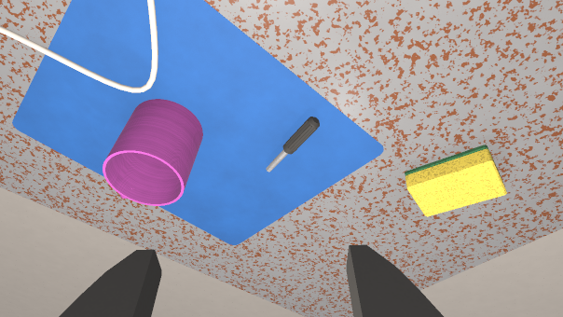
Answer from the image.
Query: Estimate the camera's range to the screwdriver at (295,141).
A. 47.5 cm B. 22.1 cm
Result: A
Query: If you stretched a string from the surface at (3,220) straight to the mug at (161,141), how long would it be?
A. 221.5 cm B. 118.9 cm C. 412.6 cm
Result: A
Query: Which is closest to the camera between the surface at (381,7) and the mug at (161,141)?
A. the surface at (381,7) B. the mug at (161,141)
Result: A
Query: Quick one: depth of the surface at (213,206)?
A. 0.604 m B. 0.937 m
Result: A
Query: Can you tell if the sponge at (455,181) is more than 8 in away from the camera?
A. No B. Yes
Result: B
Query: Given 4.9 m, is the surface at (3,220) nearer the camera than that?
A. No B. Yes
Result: B
